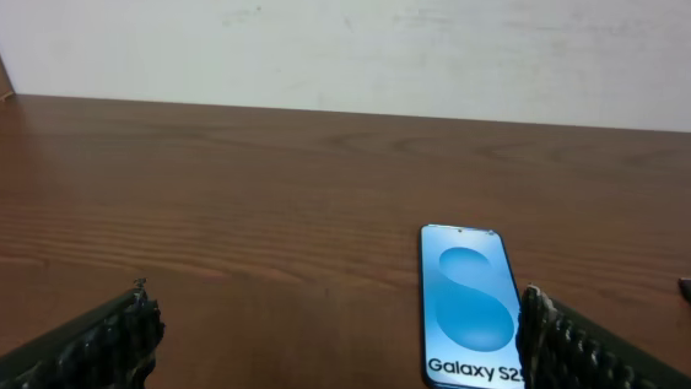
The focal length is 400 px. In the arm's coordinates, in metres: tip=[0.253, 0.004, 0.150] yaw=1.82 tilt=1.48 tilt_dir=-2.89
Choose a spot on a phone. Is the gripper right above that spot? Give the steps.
Phone: at (469, 290)
Going straight down, the gripper lands: below the image
Error right in the image: about 0.103 m
Error up in the image: about 0.153 m
Image right, in the arm's axes = (cos(yaw), sin(yaw)) = (cos(1.82), sin(1.82)) = (-0.247, 0.969)
Image up, in the arm's axes = (-sin(yaw), cos(yaw)) = (-0.969, -0.247)
Move = error right * image right + error up * image up = 0.103 * (-0.247, 0.969) + 0.153 * (-0.969, -0.247) = (-0.174, 0.062) m
New position = tip + move = (0.253, 0.004) + (-0.174, 0.062) = (0.079, 0.066) m
Length of the move = sqrt((-0.174)^2 + 0.062^2) = 0.185 m
Lined up (within 0.02 m)? 0.185 >= 0.02, so no
